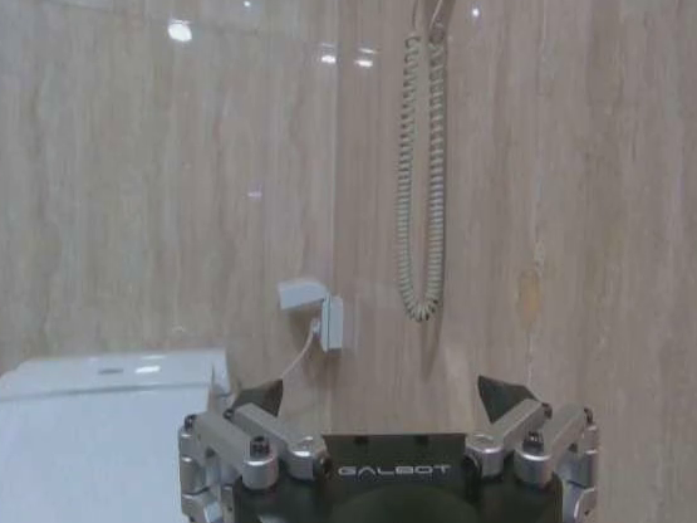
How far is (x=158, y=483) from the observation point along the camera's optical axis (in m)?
0.486

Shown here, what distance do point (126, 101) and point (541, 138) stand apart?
0.937 m

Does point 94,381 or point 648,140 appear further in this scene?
point 94,381

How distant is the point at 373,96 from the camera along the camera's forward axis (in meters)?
0.796

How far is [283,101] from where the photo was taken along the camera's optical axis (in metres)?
1.012

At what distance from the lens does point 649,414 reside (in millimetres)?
224

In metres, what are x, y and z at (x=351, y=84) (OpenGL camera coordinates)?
(0.009, 0.314, -0.968)

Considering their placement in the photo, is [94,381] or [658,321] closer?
[658,321]

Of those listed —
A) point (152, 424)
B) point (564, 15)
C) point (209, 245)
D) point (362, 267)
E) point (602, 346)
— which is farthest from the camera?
point (209, 245)

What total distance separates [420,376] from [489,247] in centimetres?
21.5

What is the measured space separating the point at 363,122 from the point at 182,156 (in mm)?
432

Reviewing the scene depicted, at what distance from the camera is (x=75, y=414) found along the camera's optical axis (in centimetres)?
57.2

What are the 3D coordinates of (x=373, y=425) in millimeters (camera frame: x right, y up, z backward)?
(50, -234, -769)

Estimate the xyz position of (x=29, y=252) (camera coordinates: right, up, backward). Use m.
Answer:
(-0.686, 0.015, -0.903)

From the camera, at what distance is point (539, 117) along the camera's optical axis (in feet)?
1.056

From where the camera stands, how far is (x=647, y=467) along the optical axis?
22.5 centimetres

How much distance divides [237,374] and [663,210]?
89.1cm

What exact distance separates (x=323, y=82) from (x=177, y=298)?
1.723ft

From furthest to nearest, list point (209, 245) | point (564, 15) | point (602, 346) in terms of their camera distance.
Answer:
point (209, 245)
point (564, 15)
point (602, 346)

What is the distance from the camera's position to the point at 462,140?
0.441 m

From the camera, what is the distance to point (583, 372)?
10.77 inches

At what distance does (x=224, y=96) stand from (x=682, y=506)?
0.996m

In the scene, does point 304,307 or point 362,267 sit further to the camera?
point 304,307
